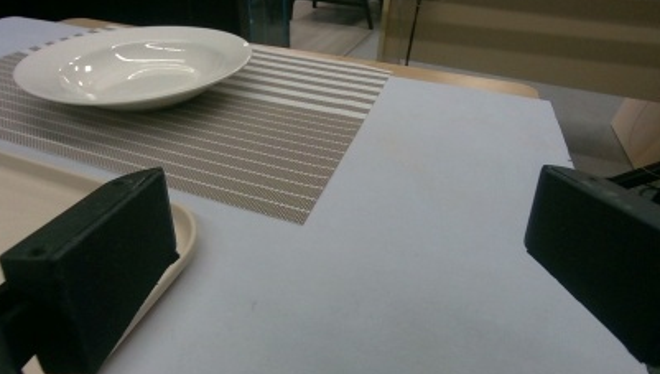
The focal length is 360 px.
Does the camera see the plate at (132, 63) at a greater distance than the surface at (181, 206)? (Y/N)
=> Y
Length of the straight line joining the plate at (132, 63) and the surface at (107, 310), in cm?
=> 41.4
What's the distance between the surface at (89, 322) and the surface at (181, 206), in cm?
=> 15.7
